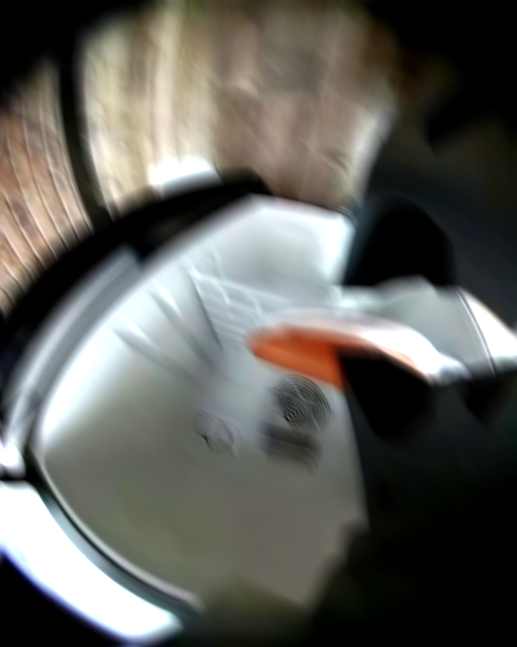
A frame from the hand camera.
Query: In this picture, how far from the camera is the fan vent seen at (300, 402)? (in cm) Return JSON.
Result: {"estimate_cm": 23.7}
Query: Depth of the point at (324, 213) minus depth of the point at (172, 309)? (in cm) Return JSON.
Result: {"estimate_cm": 7.7}
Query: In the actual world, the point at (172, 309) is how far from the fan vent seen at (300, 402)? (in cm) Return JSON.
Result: {"estimate_cm": 23.7}
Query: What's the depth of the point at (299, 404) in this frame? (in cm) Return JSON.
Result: {"estimate_cm": 23.5}
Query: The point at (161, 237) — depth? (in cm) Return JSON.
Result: {"estimate_cm": 12.6}
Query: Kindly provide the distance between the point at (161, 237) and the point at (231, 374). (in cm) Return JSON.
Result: {"estimate_cm": 22.3}
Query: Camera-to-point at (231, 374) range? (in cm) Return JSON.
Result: {"estimate_cm": 25.4}
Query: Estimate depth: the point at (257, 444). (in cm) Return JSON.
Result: {"estimate_cm": 19.9}
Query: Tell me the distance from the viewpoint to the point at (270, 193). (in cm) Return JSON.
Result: {"estimate_cm": 26.2}
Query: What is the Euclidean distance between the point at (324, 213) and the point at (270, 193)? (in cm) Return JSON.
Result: {"estimate_cm": 13.0}
